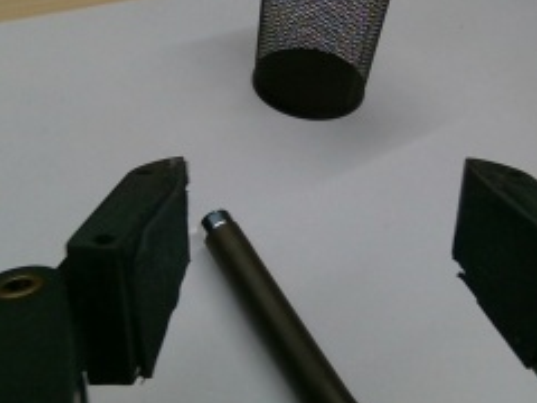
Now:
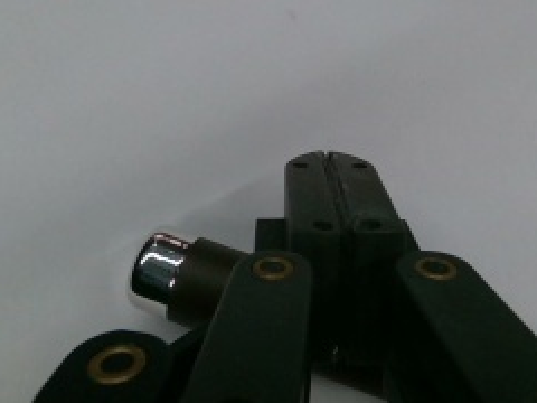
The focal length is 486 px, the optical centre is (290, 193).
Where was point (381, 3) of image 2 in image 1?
[234, 196]
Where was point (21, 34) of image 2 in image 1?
[30, 208]
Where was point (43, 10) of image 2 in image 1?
[44, 195]
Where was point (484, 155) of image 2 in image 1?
[283, 271]
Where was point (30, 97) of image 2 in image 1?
[32, 240]
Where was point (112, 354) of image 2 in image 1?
on the gripper
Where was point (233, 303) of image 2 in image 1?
on the gripper
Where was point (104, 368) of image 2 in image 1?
on the gripper
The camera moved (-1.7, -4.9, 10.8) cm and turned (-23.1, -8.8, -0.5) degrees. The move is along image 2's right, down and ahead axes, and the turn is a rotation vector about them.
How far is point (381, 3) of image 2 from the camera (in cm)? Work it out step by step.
Same point in image 1: (234, 196)
Lens distortion: small
With the camera's turn undone = (234, 196) rotated by (23.1, 8.8, 0.5) degrees = (309, -11)
Disparity in x = 309 - 381 = -72 px
Pixels from centre = 309 - 290 = 19 px
Depth = (focal length * move right - pixels from centre * move ahead) / disparity = (486 * (-1.7) - 19 * 10.8) / (-72) = (-826.2 - 205.2) / (-72) = -1031.4 / (-72) = 14.3 cm
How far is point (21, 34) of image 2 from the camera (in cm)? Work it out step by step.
Same point in image 1: (30, 208)
Lens distortion: small
With the camera's turn undone = (30, 208) rotated by (23.1, 8.8, 0.5) degrees = (106, 7)
Disparity in x = 106 - 21 = 85 px
Pixels from centre = 106 - 290 = -184 px
Depth = (focal length * move right - pixels from centre * move ahead) / disparity = (486 * (-1.7) - (-184) * 10.8) / 85 = (-826.2 - (-1987.2)) / 85 = 1161 / 85 = 13.7 cm
